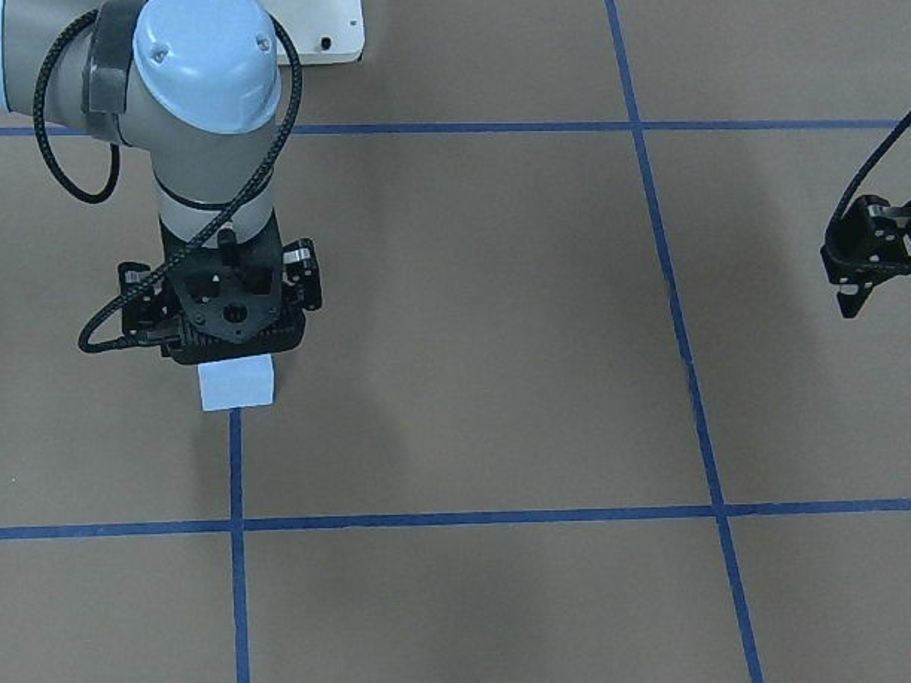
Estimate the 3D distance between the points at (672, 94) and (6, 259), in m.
0.679
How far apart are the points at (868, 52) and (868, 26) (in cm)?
3.5
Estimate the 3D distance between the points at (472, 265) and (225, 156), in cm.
42.9
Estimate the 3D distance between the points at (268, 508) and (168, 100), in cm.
39.1
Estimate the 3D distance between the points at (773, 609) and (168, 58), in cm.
63.8
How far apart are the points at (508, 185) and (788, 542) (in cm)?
40.6
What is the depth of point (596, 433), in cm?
88.6
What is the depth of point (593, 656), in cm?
80.8
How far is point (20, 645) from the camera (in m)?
0.788
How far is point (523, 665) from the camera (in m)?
0.801
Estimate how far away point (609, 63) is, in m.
1.058
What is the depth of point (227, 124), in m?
0.550
